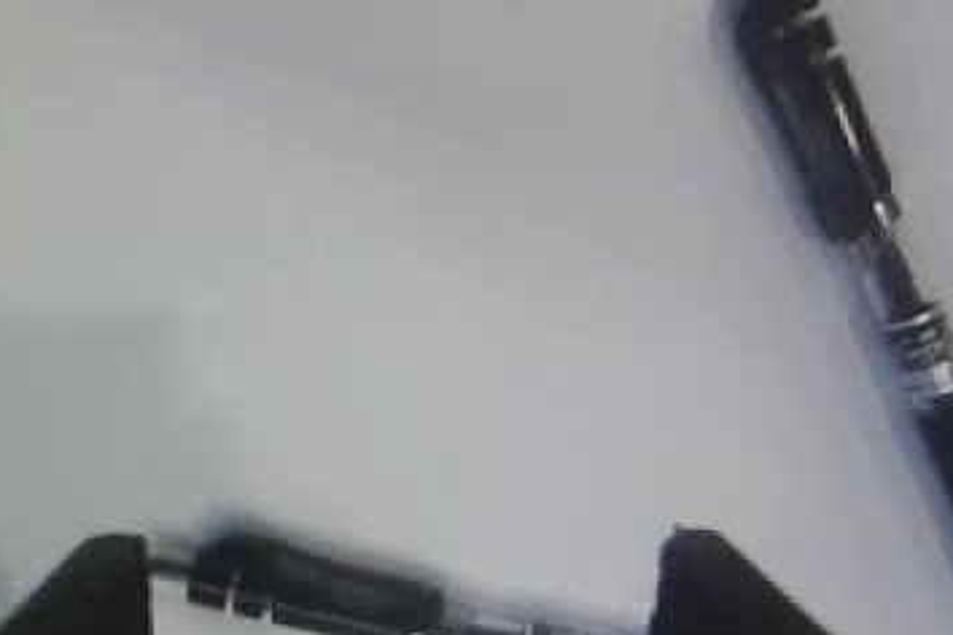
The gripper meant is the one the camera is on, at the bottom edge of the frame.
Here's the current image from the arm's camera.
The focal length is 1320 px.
Operator: Do we move right or left to line up with the black pen near column 246, row 571? Tell me briefly.
Robot: Left, I think.
